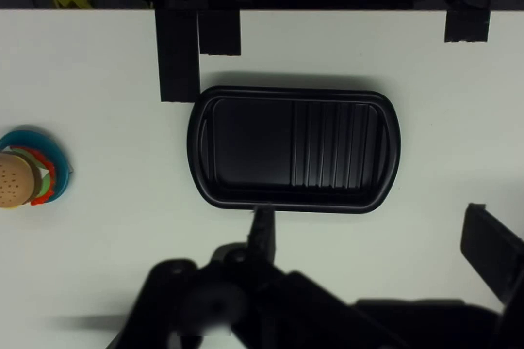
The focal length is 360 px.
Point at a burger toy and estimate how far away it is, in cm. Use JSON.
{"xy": [28, 171], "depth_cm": 42.6}
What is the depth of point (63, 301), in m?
0.529
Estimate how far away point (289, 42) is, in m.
0.427
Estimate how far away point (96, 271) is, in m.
0.514
